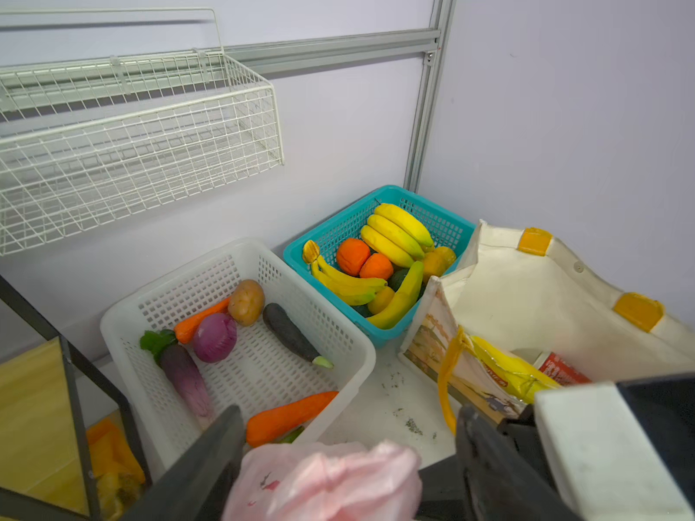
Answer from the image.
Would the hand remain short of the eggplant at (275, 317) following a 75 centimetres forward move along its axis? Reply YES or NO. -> NO
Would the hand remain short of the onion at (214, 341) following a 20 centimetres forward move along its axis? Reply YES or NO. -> YES
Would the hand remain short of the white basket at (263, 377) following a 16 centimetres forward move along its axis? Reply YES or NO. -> YES
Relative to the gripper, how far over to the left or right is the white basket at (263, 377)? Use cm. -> 14.3 centimetres left
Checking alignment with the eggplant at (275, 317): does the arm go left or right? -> left
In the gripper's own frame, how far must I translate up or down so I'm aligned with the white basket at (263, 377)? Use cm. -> 29.4 centimetres down
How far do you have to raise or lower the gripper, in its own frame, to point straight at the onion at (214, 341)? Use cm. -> 23.1 centimetres down
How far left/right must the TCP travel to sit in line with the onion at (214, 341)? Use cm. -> 21.3 centimetres left
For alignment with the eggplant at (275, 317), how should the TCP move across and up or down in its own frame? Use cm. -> 13.1 centimetres left / 23.3 centimetres down
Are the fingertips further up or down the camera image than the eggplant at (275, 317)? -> down
